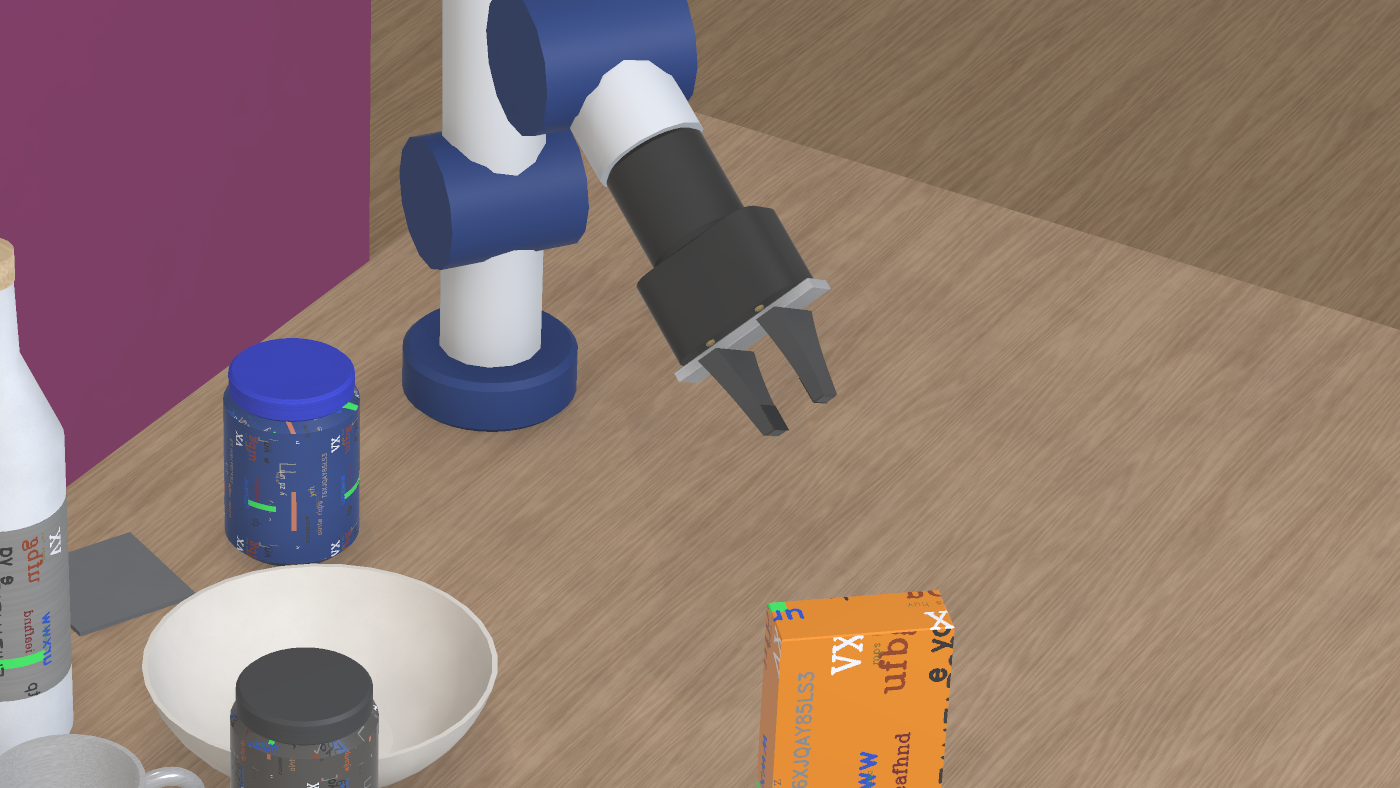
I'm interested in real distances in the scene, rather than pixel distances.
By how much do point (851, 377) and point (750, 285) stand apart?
1.557ft

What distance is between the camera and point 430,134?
114.75 inches

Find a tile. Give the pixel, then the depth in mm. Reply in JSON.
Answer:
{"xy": [119, 584], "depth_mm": 2800}

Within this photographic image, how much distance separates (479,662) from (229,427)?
23.1 centimetres

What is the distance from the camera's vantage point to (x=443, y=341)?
297.5 centimetres

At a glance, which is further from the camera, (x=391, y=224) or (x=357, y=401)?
(x=391, y=224)

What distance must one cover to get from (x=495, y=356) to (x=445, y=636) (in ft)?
0.981

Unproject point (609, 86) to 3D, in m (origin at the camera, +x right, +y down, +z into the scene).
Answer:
(-0.049, -0.166, 2.605)

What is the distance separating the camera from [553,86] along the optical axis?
259.6 centimetres

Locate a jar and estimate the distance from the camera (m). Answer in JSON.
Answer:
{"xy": [291, 452], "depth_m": 2.780}

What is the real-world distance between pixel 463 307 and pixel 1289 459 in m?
0.516

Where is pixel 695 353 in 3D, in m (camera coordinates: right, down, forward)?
(-0.002, -0.022, 2.592)

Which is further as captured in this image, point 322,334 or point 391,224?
point 391,224

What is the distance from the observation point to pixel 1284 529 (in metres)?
2.907

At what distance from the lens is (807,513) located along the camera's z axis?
2.901 metres

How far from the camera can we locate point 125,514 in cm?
286.9

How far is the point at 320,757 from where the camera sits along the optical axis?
2.468 meters

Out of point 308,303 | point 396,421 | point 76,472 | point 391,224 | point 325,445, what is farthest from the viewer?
point 391,224

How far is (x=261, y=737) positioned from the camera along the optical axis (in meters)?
2.474
